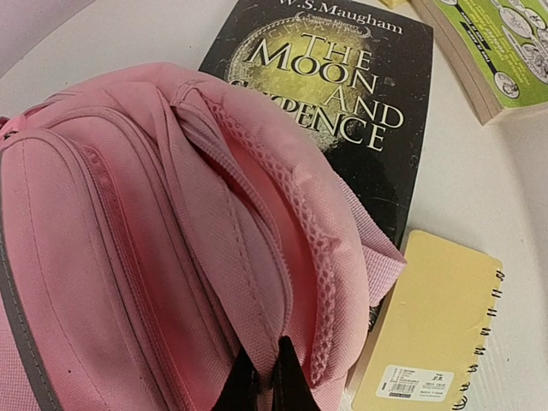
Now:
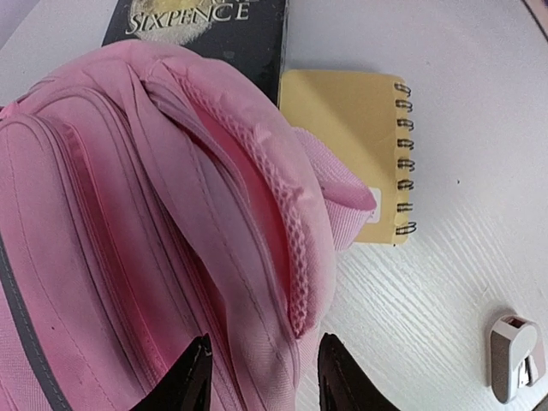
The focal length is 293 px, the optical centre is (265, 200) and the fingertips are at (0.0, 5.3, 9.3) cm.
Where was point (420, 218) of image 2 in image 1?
[471, 396]
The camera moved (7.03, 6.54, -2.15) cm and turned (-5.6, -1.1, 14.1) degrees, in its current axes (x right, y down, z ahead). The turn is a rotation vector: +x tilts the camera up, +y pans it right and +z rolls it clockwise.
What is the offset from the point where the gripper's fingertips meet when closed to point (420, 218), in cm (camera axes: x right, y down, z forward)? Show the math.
Same point in image 1: (471, 396)
Lens distortion: too large to triangulate
Depth by eye ~ 16.4 cm
Right of the camera ~ 9.6 cm
Down from the camera ~ 1.1 cm
From the fingertips = (right, down, depth) - fingertips = (9.6, 1.1, 16.4) - (0.0, 5.3, 9.3) = (9.6, -4.2, 7.1) cm
Between the fingers? no
